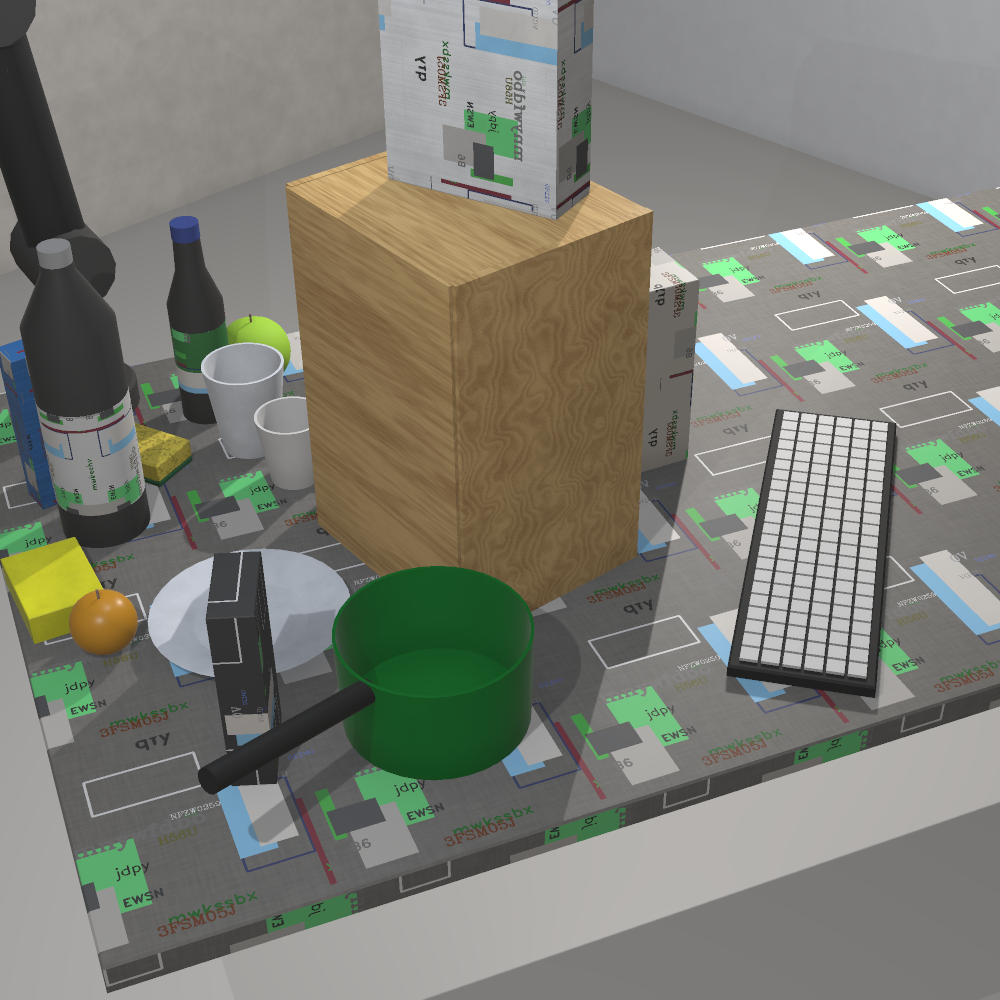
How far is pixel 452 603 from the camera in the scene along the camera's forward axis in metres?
1.437

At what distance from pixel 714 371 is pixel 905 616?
0.460m

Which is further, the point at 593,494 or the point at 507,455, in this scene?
the point at 593,494

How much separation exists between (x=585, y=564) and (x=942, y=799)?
1.265 m

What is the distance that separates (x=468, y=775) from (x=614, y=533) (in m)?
0.311

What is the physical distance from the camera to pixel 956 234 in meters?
2.133

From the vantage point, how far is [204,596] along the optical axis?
1.528 metres

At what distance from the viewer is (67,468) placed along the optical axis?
5.081 ft

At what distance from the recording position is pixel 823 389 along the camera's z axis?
182.5 centimetres

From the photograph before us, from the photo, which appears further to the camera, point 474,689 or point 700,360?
point 700,360

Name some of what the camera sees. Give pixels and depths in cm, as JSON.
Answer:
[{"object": "cup", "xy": [244, 397], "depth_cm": 166.8}]

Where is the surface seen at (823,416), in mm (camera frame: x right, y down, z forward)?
(351, -91, 1749)

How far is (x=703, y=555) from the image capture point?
1.580 meters

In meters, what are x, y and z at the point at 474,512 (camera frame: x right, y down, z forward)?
(-0.022, 0.011, 1.397)

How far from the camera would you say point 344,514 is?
5.153ft

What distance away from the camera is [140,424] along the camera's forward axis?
1784 millimetres

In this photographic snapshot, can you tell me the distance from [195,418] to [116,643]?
40.0 centimetres

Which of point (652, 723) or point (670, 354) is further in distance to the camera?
point (670, 354)
